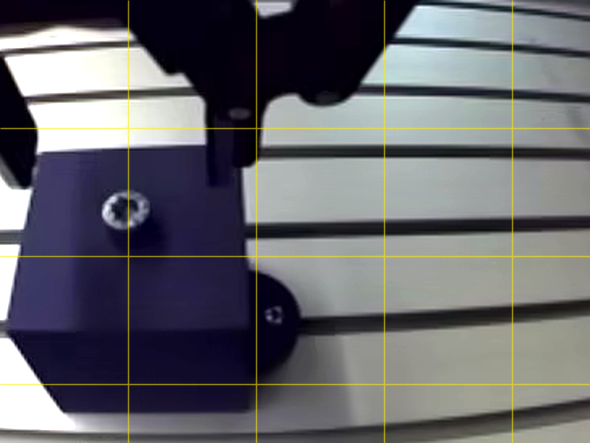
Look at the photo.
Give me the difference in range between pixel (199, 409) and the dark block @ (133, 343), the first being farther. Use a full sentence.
The depth gap between the dark block @ (133, 343) and the farther pixel (199, 409) is 4.6 cm.
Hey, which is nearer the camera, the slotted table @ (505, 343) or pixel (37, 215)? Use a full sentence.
Measured from the camera, the closer of the slotted table @ (505, 343) and pixel (37, 215) is pixel (37, 215).
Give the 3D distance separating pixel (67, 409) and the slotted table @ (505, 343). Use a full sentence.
The Euclidean distance from pixel (67, 409) to the slotted table @ (505, 343) measures 18.5 cm.
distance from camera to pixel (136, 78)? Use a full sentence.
Pixel (136, 78) is at a depth of 34.9 cm.
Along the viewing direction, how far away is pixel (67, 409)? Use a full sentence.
From where the picture was taken, pixel (67, 409) is about 22.1 cm away.
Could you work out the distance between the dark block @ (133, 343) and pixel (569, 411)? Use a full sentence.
The direct distance between the dark block @ (133, 343) and pixel (569, 411) works out to 18.9 cm.
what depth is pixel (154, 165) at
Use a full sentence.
From the viewpoint of this photo, pixel (154, 165) is 21.2 cm away.
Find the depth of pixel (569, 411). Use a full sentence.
In camera coordinates, pixel (569, 411) has a depth of 24.6 cm.
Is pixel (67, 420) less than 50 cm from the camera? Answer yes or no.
Yes
